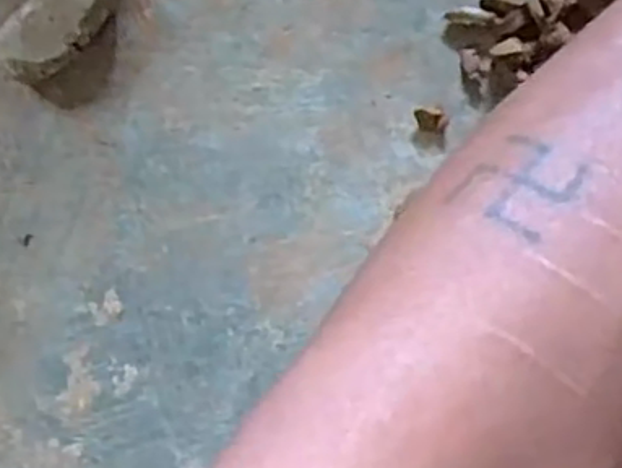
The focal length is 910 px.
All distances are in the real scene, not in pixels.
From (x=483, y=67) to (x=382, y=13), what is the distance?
4.9cm

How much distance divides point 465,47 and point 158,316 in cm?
17.7

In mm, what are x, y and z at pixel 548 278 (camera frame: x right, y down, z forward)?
(51, 10, 200)

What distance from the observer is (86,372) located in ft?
1.32

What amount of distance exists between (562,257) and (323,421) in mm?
65

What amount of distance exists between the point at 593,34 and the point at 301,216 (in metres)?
0.17

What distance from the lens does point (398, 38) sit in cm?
39.3

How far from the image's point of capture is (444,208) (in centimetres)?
21.5

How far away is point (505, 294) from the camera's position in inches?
7.76

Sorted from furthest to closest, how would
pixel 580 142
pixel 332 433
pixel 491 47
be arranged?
pixel 491 47 > pixel 580 142 > pixel 332 433

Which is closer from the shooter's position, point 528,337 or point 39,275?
point 528,337

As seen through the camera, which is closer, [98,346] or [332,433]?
[332,433]

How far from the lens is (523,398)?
0.19m

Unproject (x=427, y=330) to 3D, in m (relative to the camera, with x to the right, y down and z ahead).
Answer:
(0.024, 0.020, 0.192)

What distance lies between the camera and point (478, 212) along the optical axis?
0.692 ft

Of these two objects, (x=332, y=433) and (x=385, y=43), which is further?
(x=385, y=43)

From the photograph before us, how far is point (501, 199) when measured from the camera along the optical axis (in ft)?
0.70

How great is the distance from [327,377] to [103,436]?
0.799 feet

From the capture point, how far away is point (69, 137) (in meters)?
0.40

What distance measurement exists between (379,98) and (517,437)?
8.97 inches

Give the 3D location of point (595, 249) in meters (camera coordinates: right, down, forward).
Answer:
(0.063, 0.003, 0.205)

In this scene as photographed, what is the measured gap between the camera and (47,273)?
1.318 feet

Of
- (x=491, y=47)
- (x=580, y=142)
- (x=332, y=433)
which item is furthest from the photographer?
(x=491, y=47)
